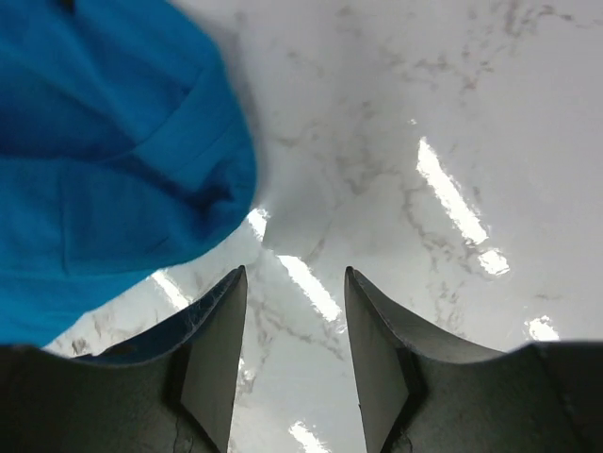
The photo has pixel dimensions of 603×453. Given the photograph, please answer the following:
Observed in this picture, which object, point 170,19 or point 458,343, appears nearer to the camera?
point 458,343

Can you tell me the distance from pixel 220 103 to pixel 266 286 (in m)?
0.09

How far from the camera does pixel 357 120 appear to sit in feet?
0.47

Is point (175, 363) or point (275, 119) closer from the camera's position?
point (175, 363)

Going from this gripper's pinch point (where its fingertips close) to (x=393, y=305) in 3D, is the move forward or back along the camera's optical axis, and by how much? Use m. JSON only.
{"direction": "back", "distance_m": 0.045}

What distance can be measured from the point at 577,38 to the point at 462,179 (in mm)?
58

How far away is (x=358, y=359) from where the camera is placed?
0.380ft

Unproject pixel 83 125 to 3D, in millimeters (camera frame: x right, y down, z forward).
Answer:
(-95, -44, 159)

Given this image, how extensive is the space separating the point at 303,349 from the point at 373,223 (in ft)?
0.25

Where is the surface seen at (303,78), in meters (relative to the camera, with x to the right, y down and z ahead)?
(0.002, -0.057, 0.142)

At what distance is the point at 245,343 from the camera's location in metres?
0.19

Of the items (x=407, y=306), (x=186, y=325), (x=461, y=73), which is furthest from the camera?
(x=407, y=306)

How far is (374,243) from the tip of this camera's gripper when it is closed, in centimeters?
3.9

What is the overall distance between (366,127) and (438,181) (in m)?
0.04

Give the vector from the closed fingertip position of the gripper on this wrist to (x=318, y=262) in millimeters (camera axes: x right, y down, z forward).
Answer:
(11, -5, 19)

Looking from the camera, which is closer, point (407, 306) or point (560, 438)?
point (560, 438)

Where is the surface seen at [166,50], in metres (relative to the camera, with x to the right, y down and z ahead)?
(-0.052, -0.069, 0.142)

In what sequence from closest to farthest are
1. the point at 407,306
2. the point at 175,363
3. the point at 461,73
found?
the point at 175,363 → the point at 461,73 → the point at 407,306

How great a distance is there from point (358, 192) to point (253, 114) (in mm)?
53

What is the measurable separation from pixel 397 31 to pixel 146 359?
130mm

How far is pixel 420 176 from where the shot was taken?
14.7cm

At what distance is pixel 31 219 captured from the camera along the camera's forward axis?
0.13m

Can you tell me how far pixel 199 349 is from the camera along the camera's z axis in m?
0.08

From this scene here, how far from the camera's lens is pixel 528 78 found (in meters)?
0.13

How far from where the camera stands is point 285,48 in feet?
0.46

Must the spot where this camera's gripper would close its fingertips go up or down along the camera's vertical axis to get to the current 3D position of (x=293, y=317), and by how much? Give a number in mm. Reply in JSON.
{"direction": "down", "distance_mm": 23}

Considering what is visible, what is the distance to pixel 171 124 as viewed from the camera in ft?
0.48
